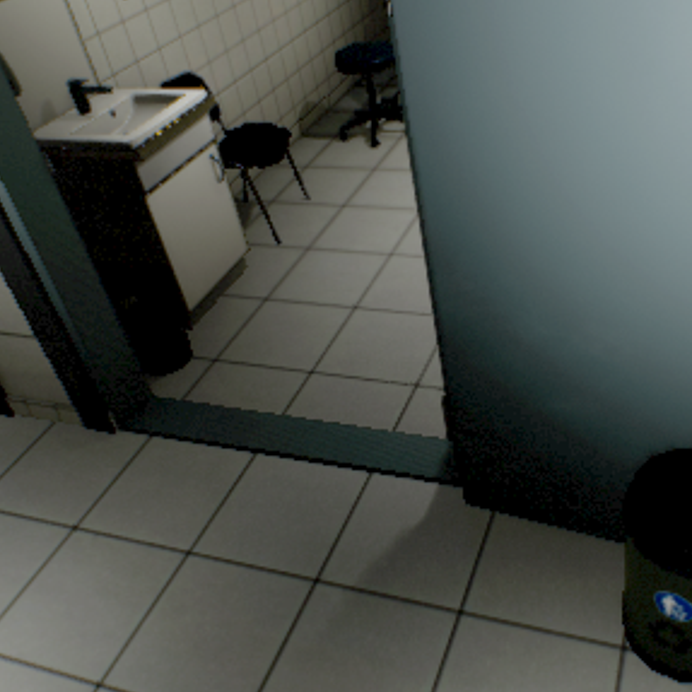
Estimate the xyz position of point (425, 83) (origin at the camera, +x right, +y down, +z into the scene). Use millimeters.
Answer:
(191, -603, 1769)

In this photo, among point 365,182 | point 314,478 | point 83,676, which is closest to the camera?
point 83,676

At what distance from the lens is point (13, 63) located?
3535mm

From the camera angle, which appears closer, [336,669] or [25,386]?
[336,669]

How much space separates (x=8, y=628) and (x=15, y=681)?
0.22 meters

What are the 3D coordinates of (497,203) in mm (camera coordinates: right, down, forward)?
(380, -349, 1865)

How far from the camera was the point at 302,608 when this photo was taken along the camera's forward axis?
251 centimetres

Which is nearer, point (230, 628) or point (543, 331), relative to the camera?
point (543, 331)

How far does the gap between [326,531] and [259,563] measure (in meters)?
0.25

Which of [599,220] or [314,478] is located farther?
[314,478]

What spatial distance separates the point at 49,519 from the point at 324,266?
1.86 m

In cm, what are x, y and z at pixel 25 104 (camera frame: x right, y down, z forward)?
(-138, -106, 361)

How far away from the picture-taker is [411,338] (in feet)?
11.6

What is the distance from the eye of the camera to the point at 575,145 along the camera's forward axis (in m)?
1.67

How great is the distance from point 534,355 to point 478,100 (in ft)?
2.39

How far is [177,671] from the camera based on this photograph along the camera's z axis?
243 centimetres

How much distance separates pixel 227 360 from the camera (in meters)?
3.68

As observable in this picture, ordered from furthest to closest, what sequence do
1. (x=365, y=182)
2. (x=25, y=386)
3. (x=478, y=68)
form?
(x=365, y=182), (x=25, y=386), (x=478, y=68)

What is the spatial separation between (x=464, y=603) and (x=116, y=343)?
177 cm

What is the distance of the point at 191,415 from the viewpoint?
3362mm

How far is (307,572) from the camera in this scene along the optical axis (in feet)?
8.59

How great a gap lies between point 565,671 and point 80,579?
1678mm

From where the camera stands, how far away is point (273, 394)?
3.42m
